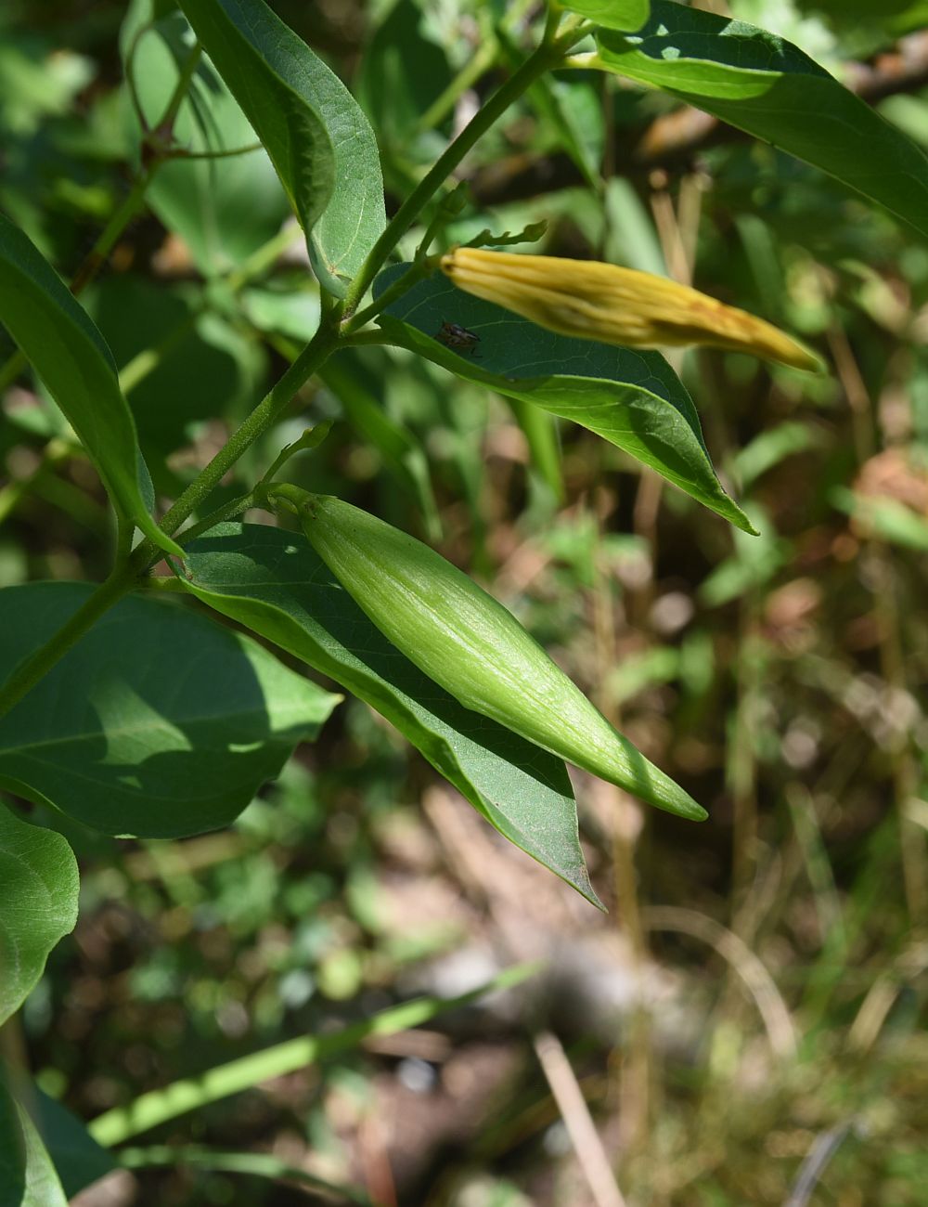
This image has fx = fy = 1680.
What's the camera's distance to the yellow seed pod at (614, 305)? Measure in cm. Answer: 17.2 cm
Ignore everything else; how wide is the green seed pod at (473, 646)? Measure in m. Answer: 0.011 m
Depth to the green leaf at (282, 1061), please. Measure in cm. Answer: 31.3 cm
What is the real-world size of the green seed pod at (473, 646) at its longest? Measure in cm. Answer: 5.9 cm
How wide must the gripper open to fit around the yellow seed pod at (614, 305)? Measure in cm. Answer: 0.8 cm
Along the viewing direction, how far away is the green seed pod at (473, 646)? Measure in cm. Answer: 18.2 cm
